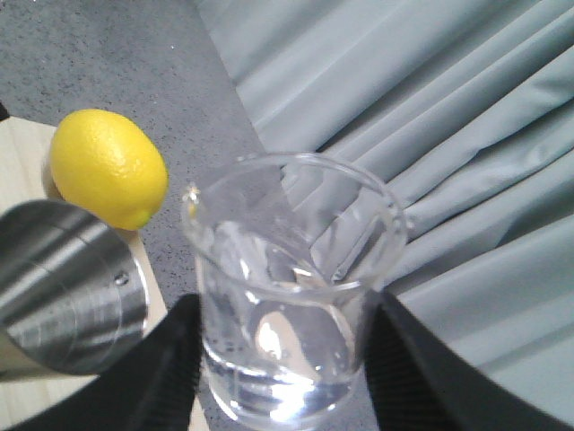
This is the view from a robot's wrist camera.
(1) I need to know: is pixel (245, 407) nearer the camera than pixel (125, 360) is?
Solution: No.
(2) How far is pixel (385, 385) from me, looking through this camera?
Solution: The range from the camera to pixel (385, 385) is 3.9 inches.
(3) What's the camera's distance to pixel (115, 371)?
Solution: From the lens, pixel (115, 371) is about 3.1 inches away.
